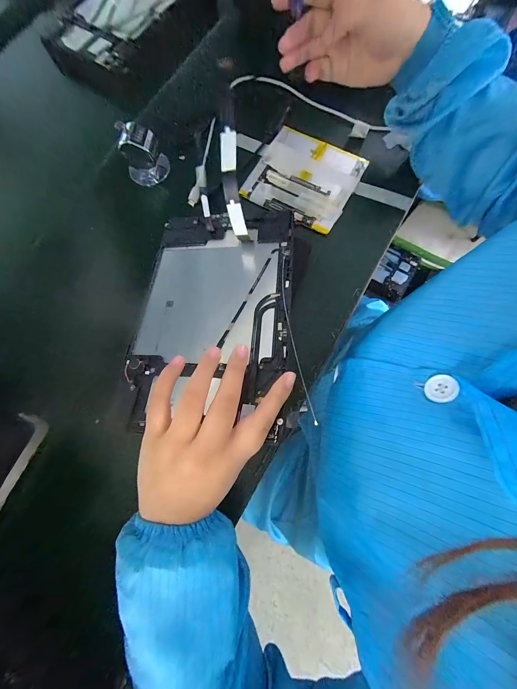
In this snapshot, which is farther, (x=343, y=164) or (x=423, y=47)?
(x=343, y=164)

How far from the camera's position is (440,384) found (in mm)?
177

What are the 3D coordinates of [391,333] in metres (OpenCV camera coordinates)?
(0.109, -0.009, 0.219)

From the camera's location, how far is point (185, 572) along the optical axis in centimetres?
17.2

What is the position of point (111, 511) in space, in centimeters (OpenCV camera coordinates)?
(-20.8, 23.8, 37.8)

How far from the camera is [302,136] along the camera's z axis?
0.360 metres

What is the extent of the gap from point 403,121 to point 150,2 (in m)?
0.462

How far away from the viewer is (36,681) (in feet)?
0.684

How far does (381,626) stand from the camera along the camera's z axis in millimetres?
144

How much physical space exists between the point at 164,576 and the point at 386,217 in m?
0.406

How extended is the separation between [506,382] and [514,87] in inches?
12.59

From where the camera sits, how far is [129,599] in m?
0.167

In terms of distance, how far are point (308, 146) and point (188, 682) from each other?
0.522m

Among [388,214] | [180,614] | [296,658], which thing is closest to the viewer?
[180,614]

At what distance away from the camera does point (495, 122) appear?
0.262 metres

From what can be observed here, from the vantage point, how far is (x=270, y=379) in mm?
214

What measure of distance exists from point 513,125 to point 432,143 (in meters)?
0.067

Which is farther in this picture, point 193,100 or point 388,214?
point 193,100

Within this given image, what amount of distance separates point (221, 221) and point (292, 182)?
11.9 cm

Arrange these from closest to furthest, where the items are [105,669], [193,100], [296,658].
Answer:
1. [105,669]
2. [193,100]
3. [296,658]

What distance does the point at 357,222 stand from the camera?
33.0cm

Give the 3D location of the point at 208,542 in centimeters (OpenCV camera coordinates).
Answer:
(-3.6, 14.2, 19.1)
